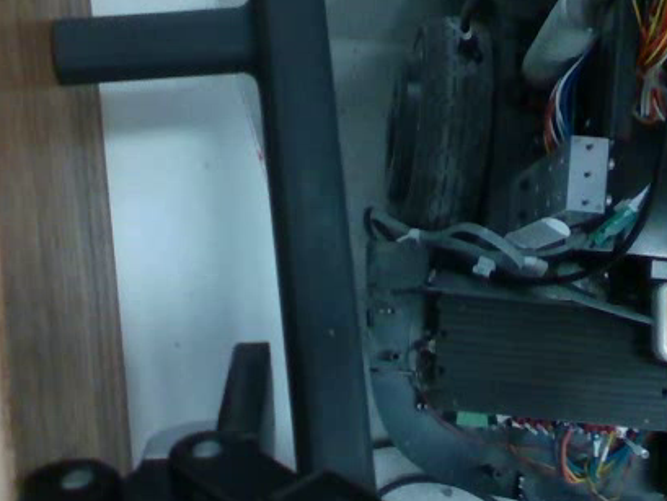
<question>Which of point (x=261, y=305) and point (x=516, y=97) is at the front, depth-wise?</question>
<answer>point (x=261, y=305)</answer>
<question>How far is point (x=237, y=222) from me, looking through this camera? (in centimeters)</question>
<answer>25.9 cm</answer>
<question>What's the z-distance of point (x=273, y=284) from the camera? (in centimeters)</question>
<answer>25.8 cm</answer>
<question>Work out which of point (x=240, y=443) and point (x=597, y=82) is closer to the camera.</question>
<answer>point (x=240, y=443)</answer>
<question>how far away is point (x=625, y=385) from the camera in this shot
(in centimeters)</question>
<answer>63.8 cm</answer>
